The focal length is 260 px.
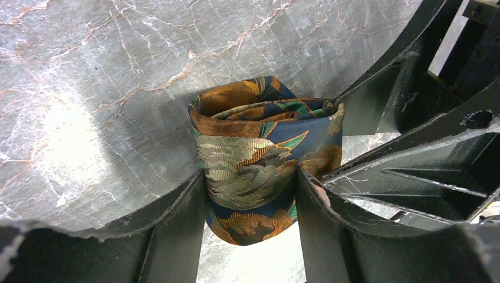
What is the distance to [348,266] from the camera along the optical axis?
62mm

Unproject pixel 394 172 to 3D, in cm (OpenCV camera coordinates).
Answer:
(7.3, 1.6, 13.2)

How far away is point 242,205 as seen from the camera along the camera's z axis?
5.09 inches

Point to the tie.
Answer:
(253, 159)

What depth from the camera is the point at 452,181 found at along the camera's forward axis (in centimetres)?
13.0

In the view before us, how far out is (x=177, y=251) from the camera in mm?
85

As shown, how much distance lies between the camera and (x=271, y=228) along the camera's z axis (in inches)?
5.36

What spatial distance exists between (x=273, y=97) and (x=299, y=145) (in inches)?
2.25

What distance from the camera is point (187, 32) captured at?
0.145 metres

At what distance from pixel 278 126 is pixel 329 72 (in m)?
0.108

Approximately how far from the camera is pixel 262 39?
0.167m

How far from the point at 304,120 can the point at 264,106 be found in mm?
26

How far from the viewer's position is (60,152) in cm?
12.9

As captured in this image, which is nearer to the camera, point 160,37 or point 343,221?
point 343,221

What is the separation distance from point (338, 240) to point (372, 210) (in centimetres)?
21.8

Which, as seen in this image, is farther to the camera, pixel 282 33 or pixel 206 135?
pixel 282 33

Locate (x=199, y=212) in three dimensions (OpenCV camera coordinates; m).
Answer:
(-0.025, 0.033, 0.120)
